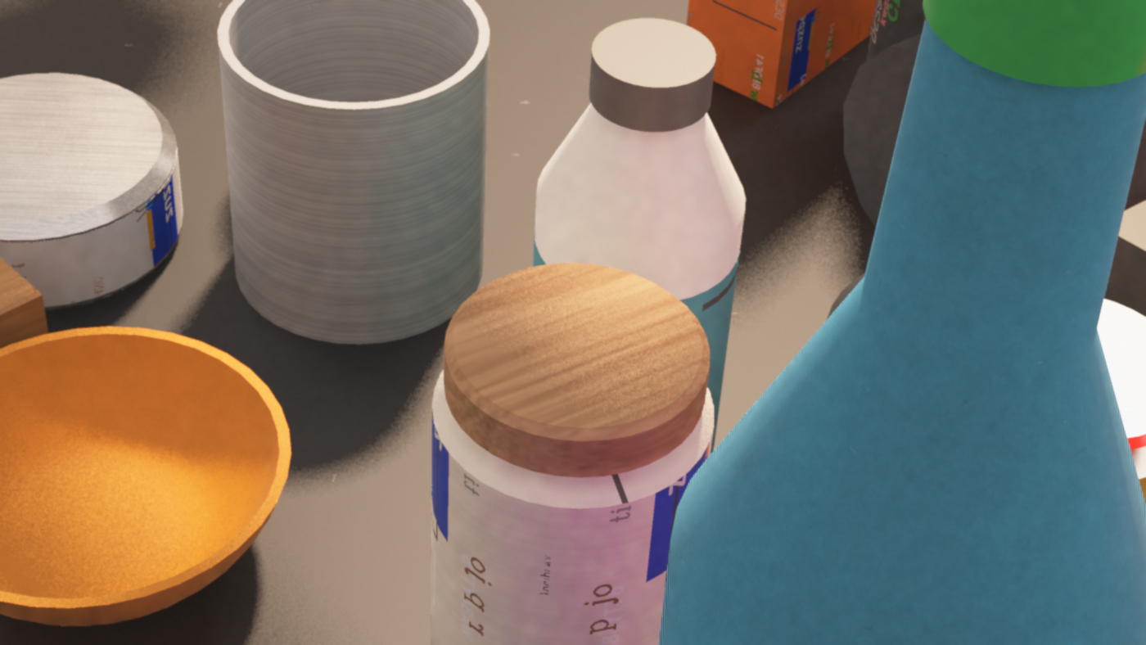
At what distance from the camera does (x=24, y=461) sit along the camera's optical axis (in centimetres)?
57.2

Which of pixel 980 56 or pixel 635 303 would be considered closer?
pixel 980 56

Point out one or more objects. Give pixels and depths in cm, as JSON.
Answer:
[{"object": "mug", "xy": [357, 175], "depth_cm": 58.5}]

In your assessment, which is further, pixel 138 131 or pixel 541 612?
pixel 138 131

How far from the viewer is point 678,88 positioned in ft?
1.61

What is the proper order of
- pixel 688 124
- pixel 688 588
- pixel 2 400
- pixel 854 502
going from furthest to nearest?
pixel 2 400 > pixel 688 124 > pixel 688 588 > pixel 854 502

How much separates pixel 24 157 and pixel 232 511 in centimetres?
14.6

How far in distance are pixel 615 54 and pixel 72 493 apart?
19.8 cm

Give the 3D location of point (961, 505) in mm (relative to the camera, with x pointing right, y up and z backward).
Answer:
(52, -24, -276)

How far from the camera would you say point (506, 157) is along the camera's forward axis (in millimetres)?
702

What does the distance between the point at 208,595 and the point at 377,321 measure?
4.34 inches

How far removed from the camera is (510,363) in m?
0.46

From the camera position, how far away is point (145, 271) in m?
0.64

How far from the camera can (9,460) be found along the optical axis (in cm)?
57.0

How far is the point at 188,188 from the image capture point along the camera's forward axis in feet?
2.23

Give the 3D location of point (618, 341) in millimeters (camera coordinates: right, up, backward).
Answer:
(10, -4, -465)

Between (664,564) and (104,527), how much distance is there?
0.555 feet

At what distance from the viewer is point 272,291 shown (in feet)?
2.05
